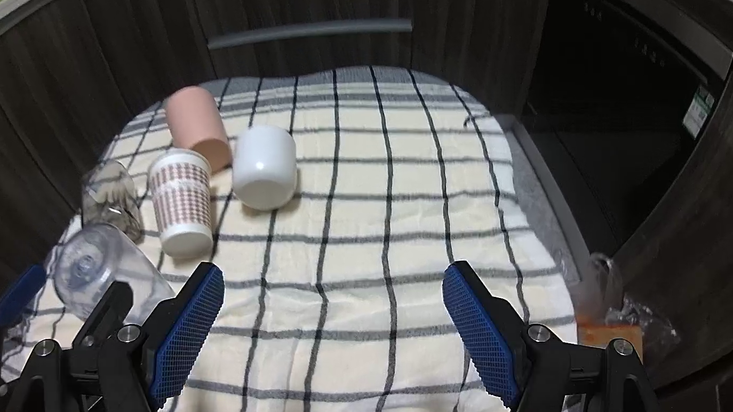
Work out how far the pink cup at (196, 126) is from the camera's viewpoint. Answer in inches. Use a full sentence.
From the viewpoint of this photo, the pink cup at (196, 126) is 14.2 inches away.

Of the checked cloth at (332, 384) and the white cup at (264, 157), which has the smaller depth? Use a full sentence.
Weighing the checked cloth at (332, 384) against the white cup at (264, 157) for camera distance, the nearer is the checked cloth.

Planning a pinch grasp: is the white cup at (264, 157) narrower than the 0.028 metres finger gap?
No

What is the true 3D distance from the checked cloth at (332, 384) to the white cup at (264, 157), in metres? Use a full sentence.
The checked cloth at (332, 384) and the white cup at (264, 157) are 0.212 metres apart.

